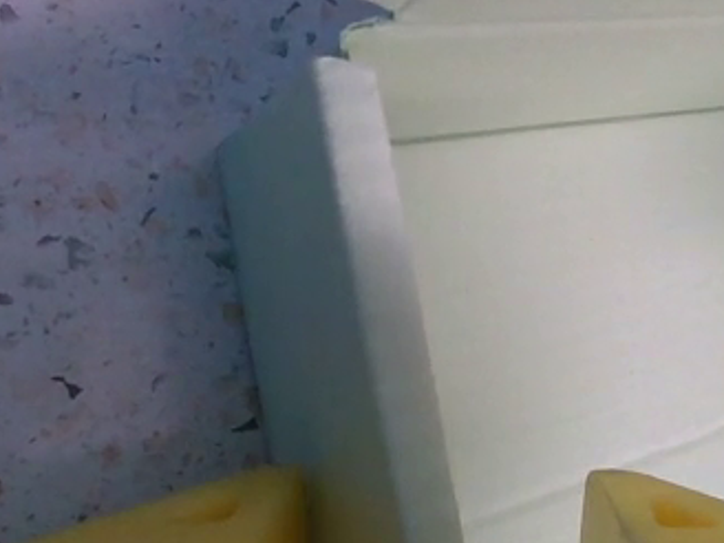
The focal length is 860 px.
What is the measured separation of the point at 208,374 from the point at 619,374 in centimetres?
6.3

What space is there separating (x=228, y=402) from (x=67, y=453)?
0.02 meters

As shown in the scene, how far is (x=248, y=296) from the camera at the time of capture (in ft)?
0.35

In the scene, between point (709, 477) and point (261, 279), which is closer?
point (261, 279)

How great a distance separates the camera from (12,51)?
101mm

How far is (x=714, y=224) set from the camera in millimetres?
144

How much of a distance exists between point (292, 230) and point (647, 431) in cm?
7.7

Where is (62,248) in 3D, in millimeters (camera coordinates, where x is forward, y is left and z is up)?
(102, 34, 3)

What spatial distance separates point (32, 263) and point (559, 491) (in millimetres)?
78

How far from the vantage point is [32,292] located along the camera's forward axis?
10.0 cm

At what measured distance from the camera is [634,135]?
137 millimetres

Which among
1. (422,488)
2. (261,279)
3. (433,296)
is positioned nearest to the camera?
(422,488)

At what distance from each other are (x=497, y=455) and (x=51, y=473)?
58 millimetres

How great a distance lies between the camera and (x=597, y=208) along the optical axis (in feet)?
0.43

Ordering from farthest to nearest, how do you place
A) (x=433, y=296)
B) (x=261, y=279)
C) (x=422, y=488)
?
(x=433, y=296)
(x=261, y=279)
(x=422, y=488)

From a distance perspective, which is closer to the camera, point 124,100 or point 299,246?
point 299,246

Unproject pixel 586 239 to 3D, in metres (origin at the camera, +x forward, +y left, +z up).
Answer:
(0.131, -0.035, 0.005)

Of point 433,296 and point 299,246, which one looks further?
point 433,296

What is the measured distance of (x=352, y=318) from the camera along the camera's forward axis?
0.245 feet

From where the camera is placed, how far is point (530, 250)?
12.7 cm

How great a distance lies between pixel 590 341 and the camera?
0.13 m

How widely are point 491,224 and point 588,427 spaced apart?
34 millimetres

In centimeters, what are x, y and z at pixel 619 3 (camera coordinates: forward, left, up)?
(8.2, -2.6, 2.7)
